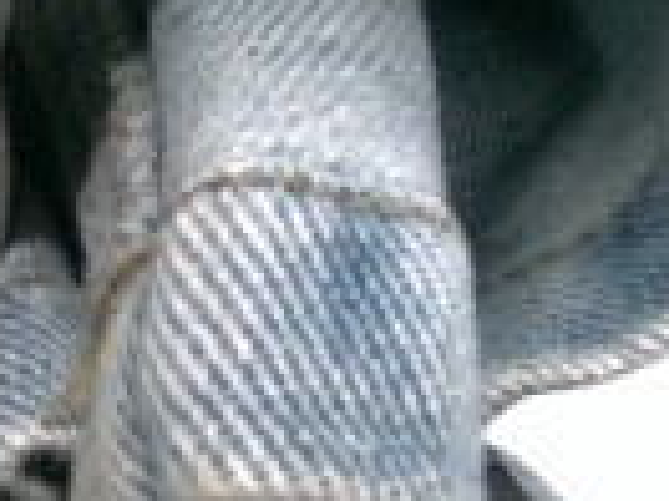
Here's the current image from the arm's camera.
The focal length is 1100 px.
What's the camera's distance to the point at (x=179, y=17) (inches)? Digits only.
3.0

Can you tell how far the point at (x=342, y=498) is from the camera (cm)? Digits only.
6.1

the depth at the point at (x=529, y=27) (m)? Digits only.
0.094

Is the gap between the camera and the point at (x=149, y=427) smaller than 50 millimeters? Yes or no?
no

